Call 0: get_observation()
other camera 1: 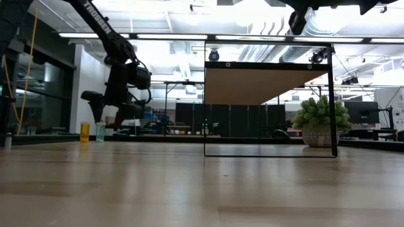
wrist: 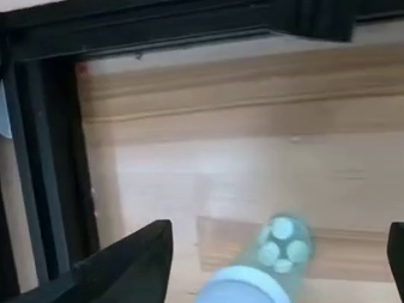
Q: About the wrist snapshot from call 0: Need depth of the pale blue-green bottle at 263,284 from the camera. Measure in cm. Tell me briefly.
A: Somewhere near 9.1 cm.
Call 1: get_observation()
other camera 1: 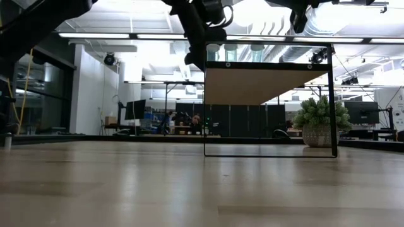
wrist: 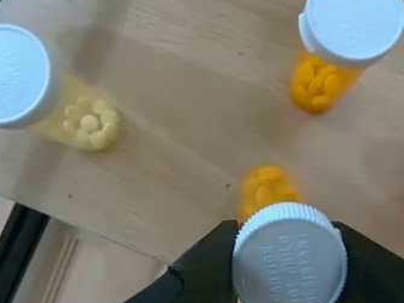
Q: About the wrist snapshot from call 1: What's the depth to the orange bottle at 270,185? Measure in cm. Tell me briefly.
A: Maybe 13.8 cm.
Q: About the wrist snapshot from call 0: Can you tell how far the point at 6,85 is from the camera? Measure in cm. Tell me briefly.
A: Estimated at 16.5 cm.
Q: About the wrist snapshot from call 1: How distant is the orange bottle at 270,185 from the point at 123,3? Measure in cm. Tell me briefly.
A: 9.8 cm
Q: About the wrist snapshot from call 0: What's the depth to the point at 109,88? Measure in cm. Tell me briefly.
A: Somewhere near 16.9 cm.
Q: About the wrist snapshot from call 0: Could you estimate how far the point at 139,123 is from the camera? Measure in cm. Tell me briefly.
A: It's roughly 16.5 cm from the lens.
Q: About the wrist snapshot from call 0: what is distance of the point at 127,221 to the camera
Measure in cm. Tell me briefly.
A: The camera is 17.5 cm from the point at 127,221.
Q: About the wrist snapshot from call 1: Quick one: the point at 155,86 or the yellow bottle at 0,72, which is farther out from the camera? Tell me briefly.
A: The point at 155,86.
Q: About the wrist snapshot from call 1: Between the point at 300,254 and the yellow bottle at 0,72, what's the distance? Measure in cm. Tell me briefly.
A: It's about 8.7 cm.
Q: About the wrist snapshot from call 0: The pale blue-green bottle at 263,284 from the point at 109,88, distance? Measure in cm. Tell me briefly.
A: About 11.0 cm, straight-line.
